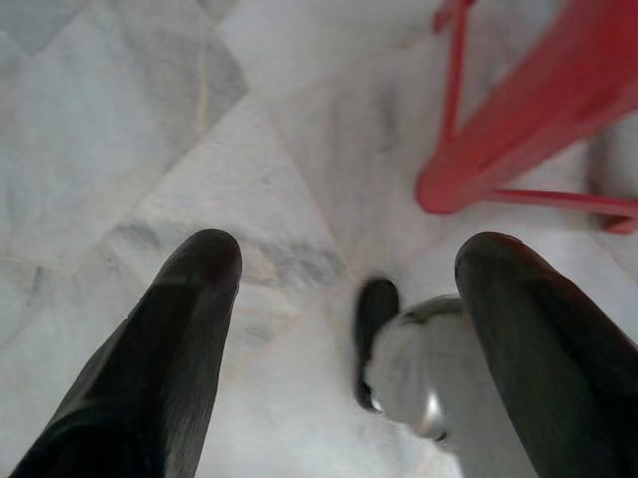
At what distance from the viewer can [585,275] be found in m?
0.609

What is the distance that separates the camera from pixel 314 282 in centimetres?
64.3

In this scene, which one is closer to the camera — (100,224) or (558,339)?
(558,339)

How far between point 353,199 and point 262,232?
0.155 m

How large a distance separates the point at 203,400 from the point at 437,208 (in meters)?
0.564

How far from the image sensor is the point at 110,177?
681mm

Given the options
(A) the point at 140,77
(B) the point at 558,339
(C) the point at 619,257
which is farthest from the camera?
(A) the point at 140,77

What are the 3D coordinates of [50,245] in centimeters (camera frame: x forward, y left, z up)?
(68.4, 46.2, -1.1)

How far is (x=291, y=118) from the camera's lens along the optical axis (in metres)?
0.662

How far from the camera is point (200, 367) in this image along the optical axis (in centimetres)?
7.3

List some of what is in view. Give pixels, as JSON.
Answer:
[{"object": "stool leg", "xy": [518, 119]}]

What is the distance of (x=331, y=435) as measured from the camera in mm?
625

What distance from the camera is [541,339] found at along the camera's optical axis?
68mm

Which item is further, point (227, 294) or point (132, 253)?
point (132, 253)

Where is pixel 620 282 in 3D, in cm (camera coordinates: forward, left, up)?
(60.2, -44.9, -6.5)

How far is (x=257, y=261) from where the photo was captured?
65.2cm

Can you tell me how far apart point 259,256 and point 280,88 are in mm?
280

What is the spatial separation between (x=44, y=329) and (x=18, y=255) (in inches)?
5.31
